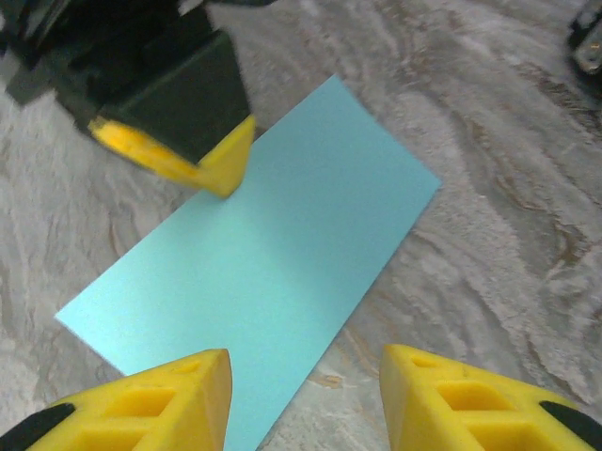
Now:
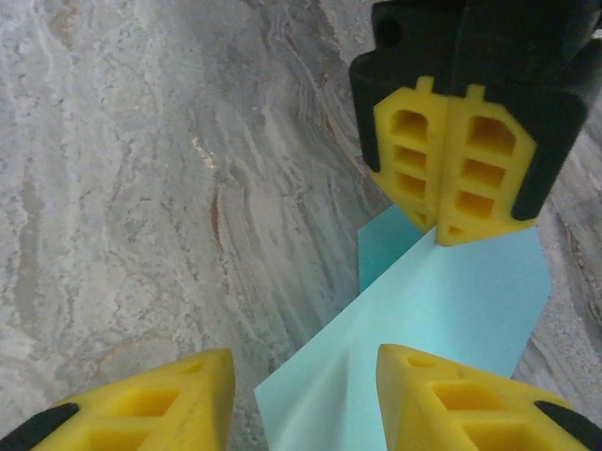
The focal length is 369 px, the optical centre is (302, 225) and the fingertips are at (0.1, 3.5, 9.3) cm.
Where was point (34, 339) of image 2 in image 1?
[15, 340]
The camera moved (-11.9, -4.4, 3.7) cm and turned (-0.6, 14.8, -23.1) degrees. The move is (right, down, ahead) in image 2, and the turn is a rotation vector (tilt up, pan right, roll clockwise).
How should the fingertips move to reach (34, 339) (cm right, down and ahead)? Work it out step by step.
Match in image 1: (15, 340)
Lens distortion: small
Corrected for the turn = (15, 340) rotated by (0.6, -14.8, 23.1) degrees = (-212, 189)
Parallax in x = -212 - 34 = -246 px
Pixels from centre = -212 - 302 = -514 px
Depth = (focal length × move right - pixels from centre × move ahead) / parallax = (369 × (-11.9) - (-514) × 3.7) / (-246) = (-4391.1 - (-1901.8)) / (-246) = -2489.3 / (-246) = 10.1 cm
Right of the camera = (x - centre x) × depth / focal length = (34 - 302) × 10.1 / 369 = -7.3 cm
Down from the camera = (y - centre y) × depth / focal length = (339 - 225) × 10.1 / 369 = 3.1 cm
From the fingertips = (right, down, depth) - fingertips = (-7.3, 3.1, 10.1) - (0.1, 3.5, 9.3) = (-7.4, -0.4, 0.8) cm
If I closed now, would that point be between the fingertips? no
